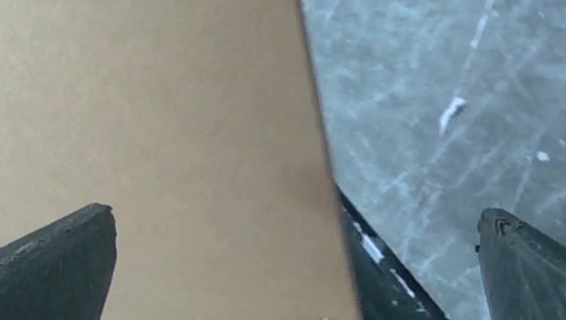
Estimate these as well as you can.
Check whether the distance from the camera to point x=510, y=100 exceeds 80 centimeters.
Answer: No.
Along the viewing direction, how far away is point x=263, y=246?
Answer: 17.7 centimeters.
Depth comparison between point x=439, y=182 and point x=535, y=157: which is farther?
Answer: It's point x=439, y=182.
Quick one: point x=209, y=223 nearer the lens than point x=142, y=306?
Answer: Yes.
